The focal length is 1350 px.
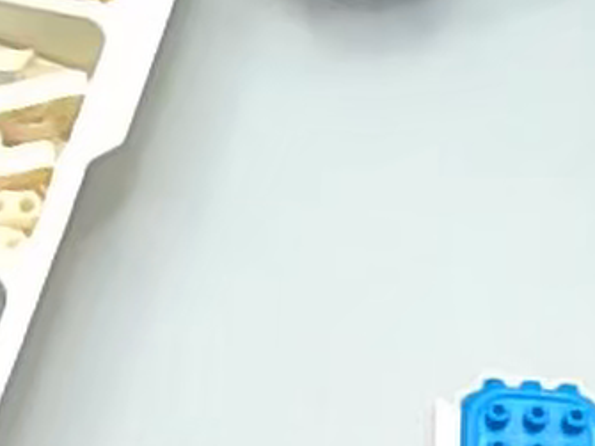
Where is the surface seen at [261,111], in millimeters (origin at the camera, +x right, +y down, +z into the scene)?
(-10, -33, 399)

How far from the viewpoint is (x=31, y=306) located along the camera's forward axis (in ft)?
1.107

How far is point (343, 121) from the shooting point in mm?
399

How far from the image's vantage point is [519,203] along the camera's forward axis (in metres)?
0.385

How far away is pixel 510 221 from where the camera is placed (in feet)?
1.252

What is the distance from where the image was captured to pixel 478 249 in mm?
376

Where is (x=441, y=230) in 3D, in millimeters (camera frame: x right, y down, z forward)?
(41, 2, 380)

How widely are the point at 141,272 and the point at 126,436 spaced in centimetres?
4.5

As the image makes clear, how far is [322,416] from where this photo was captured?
0.353m

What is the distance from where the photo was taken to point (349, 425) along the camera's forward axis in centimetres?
35.1

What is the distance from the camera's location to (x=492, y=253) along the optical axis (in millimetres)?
376

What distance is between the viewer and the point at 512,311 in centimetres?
36.7

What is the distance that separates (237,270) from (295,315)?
2.1 cm

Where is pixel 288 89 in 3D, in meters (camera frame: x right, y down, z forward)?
(-0.002, -0.040, 0.403)
